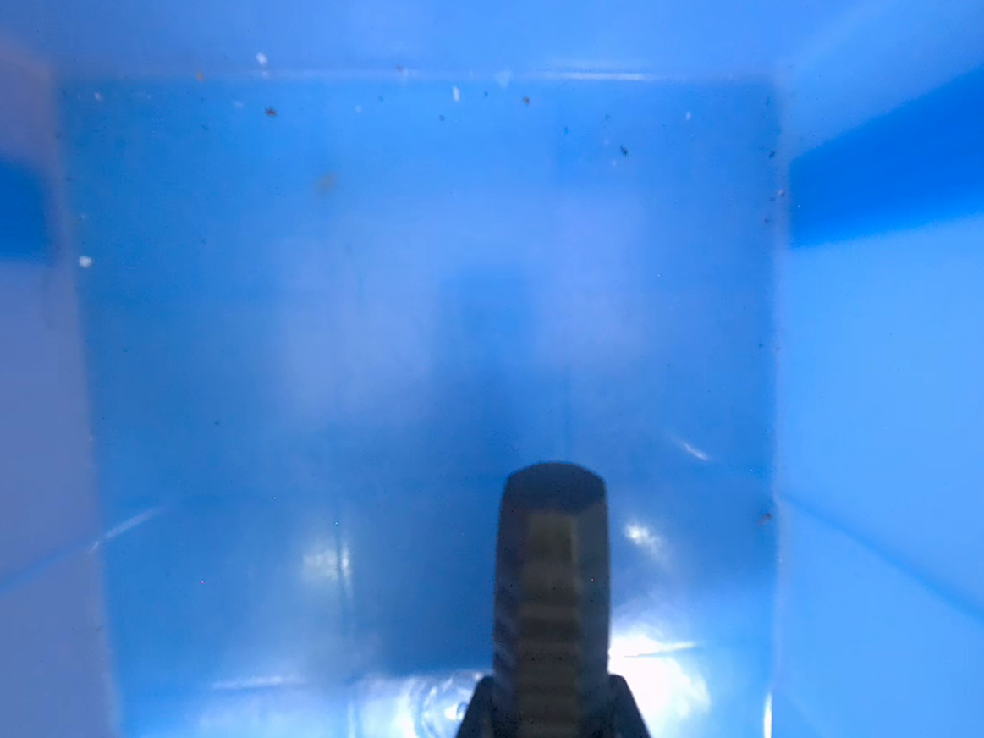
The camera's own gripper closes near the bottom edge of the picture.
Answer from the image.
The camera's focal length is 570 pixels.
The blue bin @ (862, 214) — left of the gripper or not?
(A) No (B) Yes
(A)
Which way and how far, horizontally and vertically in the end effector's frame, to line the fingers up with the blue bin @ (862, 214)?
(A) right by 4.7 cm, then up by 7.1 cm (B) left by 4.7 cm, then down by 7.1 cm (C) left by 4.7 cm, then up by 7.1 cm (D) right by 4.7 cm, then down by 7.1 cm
(A)
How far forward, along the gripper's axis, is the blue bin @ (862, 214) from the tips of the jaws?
2.5 cm
